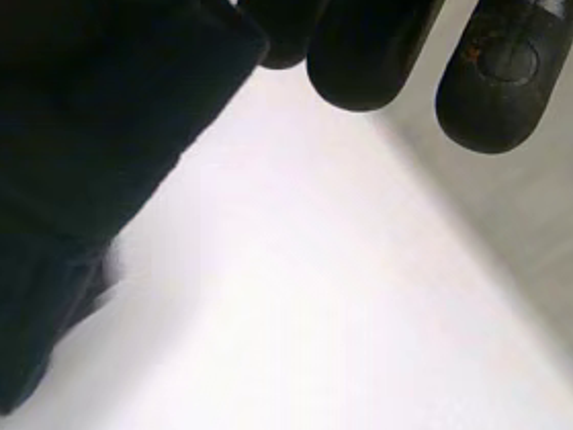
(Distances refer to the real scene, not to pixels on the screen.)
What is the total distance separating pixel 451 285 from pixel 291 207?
6.97 inches

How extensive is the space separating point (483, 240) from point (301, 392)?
0.364 meters

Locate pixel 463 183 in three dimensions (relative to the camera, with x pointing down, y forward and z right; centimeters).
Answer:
(-2.6, 63.9, 13.7)

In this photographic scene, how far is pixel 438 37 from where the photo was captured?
610mm

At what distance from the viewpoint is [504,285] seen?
0.644m

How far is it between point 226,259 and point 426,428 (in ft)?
0.441

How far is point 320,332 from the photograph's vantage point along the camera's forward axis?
35.8cm

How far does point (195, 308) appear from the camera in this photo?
29.4 cm

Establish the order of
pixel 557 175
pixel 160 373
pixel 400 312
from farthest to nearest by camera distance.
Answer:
pixel 557 175, pixel 400 312, pixel 160 373

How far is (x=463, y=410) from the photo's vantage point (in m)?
0.435

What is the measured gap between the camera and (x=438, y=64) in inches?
24.25

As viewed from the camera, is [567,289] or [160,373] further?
[567,289]

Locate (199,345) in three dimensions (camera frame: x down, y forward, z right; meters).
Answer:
(0.045, 0.285, -0.030)

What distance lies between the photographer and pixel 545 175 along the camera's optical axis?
618 millimetres

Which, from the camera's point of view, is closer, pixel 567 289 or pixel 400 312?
pixel 400 312

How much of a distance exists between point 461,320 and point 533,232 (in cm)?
15.4

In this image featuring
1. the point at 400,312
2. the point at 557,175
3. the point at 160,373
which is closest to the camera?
the point at 160,373

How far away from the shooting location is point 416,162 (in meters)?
0.642

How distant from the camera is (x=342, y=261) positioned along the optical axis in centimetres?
41.9

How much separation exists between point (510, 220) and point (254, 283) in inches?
13.91

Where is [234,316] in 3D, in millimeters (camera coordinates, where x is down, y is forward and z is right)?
(38, 311, -20)

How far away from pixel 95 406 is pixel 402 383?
19.8 centimetres
